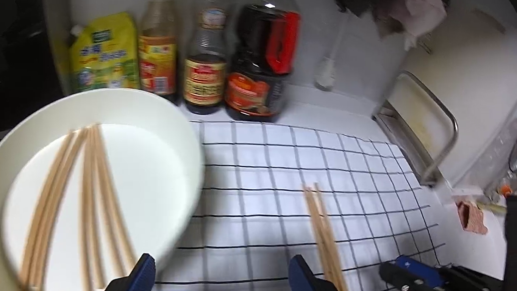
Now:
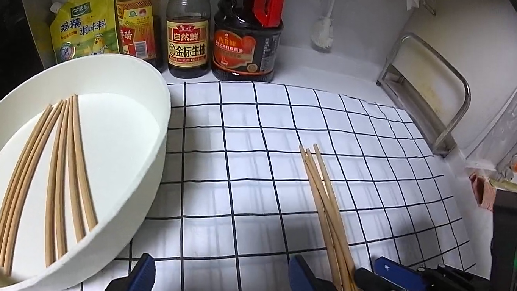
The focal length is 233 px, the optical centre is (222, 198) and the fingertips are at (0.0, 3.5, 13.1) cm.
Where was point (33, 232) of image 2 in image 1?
[66, 256]
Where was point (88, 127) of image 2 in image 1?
[115, 157]
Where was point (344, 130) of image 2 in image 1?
[341, 168]
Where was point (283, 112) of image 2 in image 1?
[289, 152]
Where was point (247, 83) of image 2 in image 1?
[257, 124]
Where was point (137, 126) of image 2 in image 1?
[161, 161]
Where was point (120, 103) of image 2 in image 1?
[143, 136]
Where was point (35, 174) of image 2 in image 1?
[63, 198]
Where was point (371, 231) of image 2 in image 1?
[362, 258]
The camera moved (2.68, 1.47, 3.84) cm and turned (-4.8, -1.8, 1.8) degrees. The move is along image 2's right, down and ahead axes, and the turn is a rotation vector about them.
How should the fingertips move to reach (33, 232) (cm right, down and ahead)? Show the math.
Match in image 1: (66, 256)
Lens distortion: too large to triangulate
Estimated depth ≈ 16.4 cm
Right of the camera ≈ -17.9 cm
Down from the camera ≈ 3.3 cm
From the fingertips = (right, down, depth) − fingertips = (-17.9, 3.3, 16.4) − (0.0, 3.5, 13.1) = (-17.9, -0.2, 3.3) cm
Between the fingers? no
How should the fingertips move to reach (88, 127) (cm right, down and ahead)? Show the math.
Match in image 1: (115, 157)
Lens distortion: too large to triangulate
Estimated depth ≈ 23.4 cm
Right of the camera ≈ -15.9 cm
Down from the camera ≈ -8.4 cm
From the fingertips = (right, down, depth) − fingertips = (-15.9, -8.4, 23.4) − (0.0, 3.5, 13.1) = (-15.9, -11.9, 10.3) cm
Between the fingers? no
